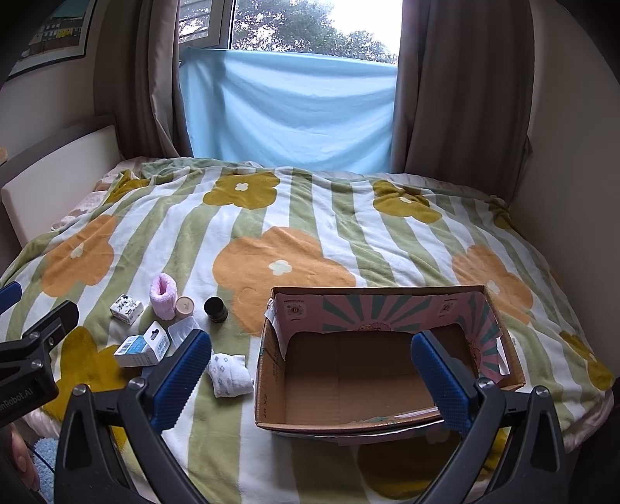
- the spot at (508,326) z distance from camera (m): 0.343
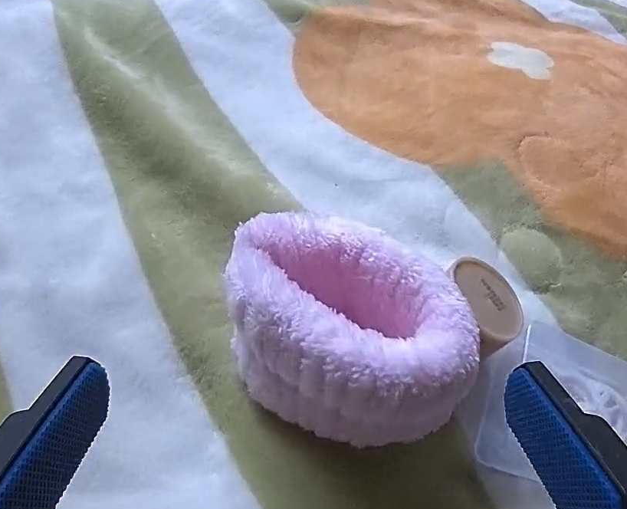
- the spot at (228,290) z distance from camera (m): 0.134
